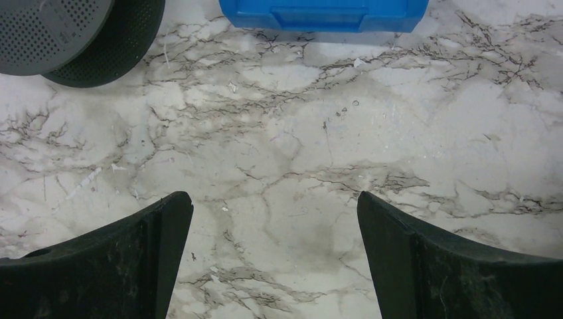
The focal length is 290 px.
> Please estimate how far the perforated flange located at (50, 28) lies ahead of the gripper tips along its pointing axis. (Unit: cm)
16.1 centimeters
> Which way is the perforated flange located at (50, 28), left or right of the gripper jaws?
left
